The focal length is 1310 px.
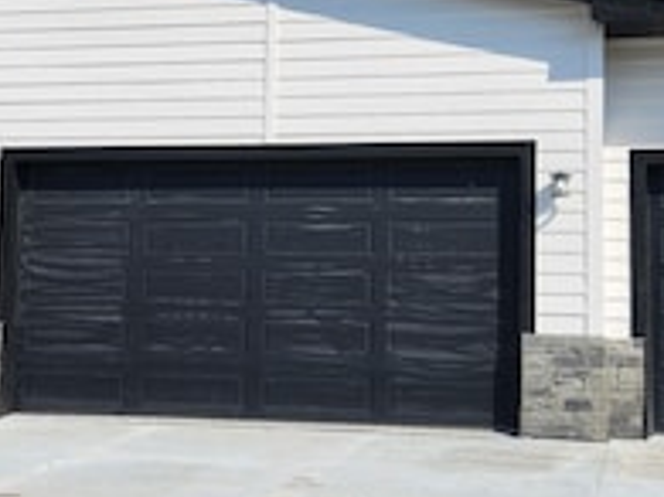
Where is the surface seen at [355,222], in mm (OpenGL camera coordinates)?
(193, 223, -11262)

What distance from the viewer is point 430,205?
36.7ft

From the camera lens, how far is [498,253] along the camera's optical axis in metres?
11.1

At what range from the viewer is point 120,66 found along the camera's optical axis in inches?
453

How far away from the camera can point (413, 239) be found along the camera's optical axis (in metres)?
11.2

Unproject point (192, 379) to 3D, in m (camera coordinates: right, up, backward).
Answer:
(-1.23, -1.14, -11.40)

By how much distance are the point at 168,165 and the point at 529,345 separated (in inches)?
138

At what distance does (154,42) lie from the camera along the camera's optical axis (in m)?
11.5

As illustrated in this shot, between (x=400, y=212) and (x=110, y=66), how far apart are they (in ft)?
9.48

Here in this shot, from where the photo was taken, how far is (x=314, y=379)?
11231 mm

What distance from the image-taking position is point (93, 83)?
37.8ft

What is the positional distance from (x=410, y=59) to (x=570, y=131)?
146 centimetres

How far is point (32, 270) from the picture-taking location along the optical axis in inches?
459

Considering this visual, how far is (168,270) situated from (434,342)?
2.41 metres

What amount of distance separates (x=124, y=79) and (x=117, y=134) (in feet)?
1.62

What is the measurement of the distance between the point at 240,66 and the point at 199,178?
3.46 ft

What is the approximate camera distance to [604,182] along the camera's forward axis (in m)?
11.4

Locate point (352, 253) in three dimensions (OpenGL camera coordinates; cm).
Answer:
(16, -4, -1125)
